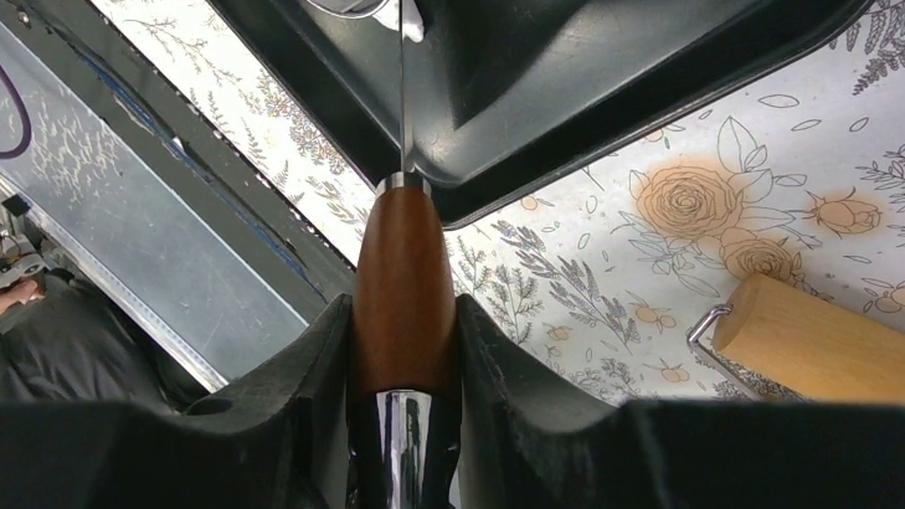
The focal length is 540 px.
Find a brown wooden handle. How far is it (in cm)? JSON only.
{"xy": [404, 314], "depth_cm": 11.9}
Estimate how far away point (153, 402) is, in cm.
105.8
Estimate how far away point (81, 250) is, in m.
0.769
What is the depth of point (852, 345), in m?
0.210
